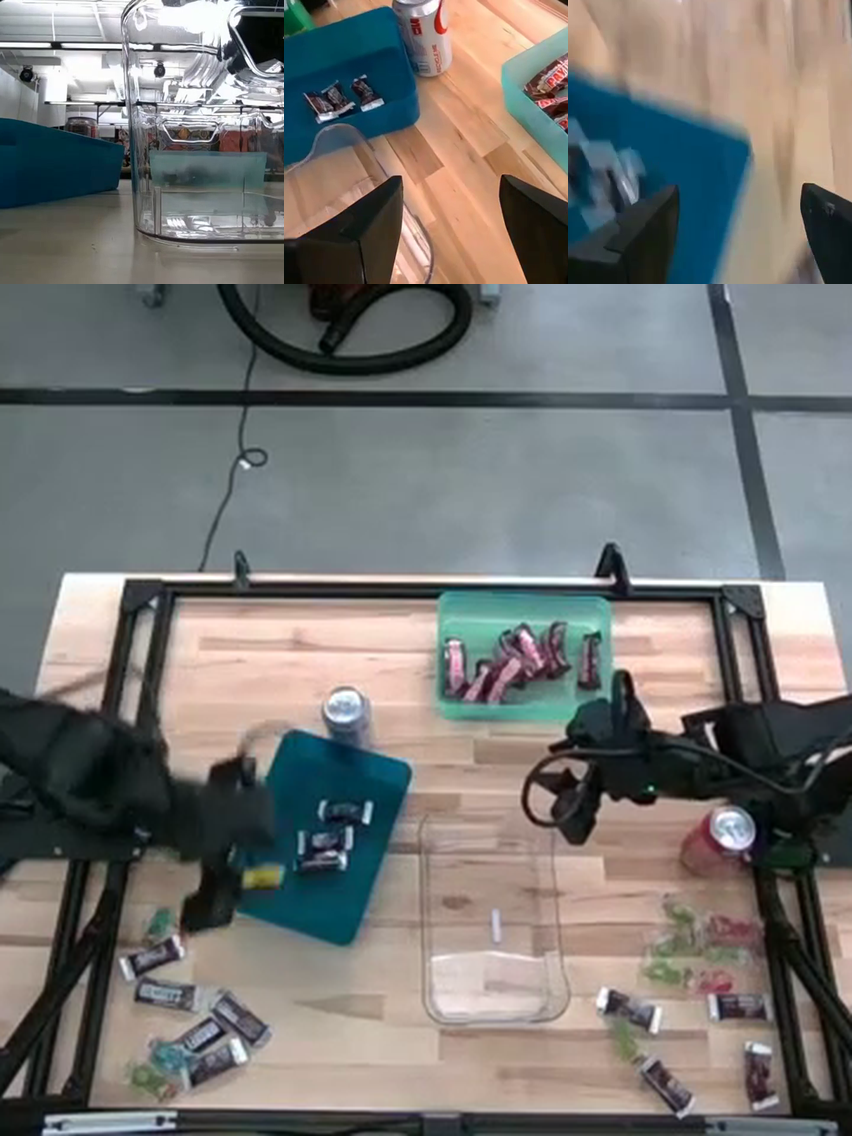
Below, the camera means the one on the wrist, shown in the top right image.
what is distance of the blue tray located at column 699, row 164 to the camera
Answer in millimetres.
335

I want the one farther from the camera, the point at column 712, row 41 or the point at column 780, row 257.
point at column 712, row 41

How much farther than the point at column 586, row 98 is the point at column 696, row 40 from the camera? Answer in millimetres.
58

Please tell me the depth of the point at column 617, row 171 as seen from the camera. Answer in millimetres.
309

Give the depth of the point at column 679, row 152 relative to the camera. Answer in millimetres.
334

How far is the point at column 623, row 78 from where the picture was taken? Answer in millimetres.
345

